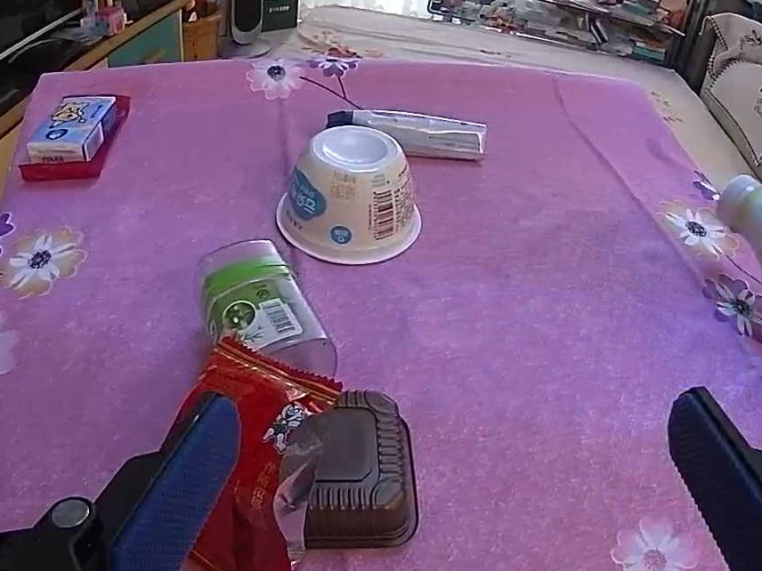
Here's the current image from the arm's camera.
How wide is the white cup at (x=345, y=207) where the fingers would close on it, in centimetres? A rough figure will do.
~8 cm

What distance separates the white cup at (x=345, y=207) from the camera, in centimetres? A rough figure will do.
~31 cm

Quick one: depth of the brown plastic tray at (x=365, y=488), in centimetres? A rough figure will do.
~19 cm

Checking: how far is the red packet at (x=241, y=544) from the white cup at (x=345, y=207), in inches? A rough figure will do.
~8 in

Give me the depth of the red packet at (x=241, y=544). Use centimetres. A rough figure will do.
~16 cm

